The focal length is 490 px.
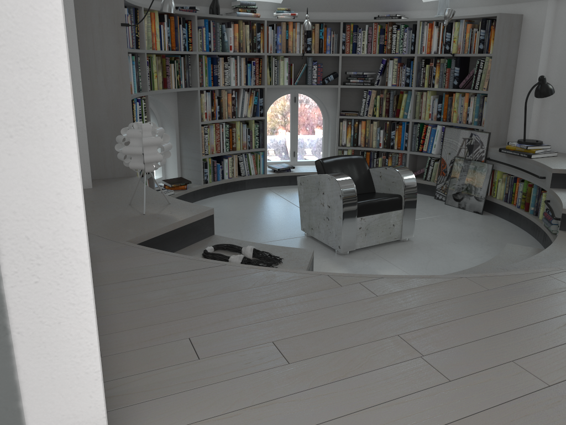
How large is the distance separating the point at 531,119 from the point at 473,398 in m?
4.53

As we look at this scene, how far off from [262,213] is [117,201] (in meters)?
2.24

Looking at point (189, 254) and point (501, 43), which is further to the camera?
point (501, 43)

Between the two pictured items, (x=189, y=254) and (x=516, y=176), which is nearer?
(x=189, y=254)

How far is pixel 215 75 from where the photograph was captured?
222 inches

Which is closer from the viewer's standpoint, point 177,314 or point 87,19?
point 177,314

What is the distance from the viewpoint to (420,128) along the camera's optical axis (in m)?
5.97

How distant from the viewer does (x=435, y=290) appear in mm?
1963

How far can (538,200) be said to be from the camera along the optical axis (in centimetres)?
461

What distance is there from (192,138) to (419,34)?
9.48 feet

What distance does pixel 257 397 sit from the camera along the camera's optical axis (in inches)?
52.5

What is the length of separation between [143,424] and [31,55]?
903 millimetres

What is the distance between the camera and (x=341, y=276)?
208 cm

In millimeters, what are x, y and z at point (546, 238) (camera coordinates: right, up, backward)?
(2300, -357, -4270)

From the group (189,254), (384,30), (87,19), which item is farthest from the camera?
(384,30)

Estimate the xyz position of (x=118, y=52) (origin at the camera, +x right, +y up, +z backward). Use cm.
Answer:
(-120, 106, -358)

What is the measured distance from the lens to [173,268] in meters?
2.16

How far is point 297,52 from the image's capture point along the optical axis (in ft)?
19.7

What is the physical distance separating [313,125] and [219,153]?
2799 centimetres

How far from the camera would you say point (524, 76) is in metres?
5.14

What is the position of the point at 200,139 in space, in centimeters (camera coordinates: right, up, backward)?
(-93, 66, -556)

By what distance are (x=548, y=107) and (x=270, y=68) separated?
3.13m

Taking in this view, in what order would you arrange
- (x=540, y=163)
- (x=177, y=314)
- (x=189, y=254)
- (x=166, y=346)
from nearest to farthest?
(x=166, y=346), (x=177, y=314), (x=189, y=254), (x=540, y=163)
